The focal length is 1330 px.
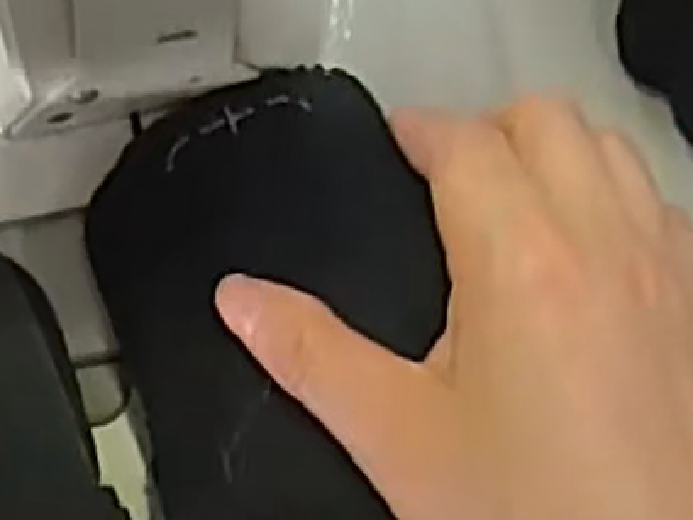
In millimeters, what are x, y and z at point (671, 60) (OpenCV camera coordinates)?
(81, -50, 357)

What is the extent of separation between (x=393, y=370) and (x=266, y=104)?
86mm

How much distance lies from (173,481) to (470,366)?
77 millimetres

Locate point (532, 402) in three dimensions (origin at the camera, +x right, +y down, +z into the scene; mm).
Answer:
(37, 29, 275)

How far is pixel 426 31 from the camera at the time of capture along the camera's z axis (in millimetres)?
370

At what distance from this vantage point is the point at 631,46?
368mm

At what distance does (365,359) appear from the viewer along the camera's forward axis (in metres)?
0.30

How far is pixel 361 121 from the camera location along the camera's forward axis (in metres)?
0.34

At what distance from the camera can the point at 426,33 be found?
0.37 metres

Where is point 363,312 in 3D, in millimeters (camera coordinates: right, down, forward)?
(3, 12, 310)

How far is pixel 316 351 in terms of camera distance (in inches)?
11.83

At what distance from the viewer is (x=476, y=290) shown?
28.4 cm

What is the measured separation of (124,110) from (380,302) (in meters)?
0.10

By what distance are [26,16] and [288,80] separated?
0.276ft

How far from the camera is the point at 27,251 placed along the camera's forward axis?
35.4 centimetres

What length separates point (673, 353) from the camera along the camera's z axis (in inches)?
11.50
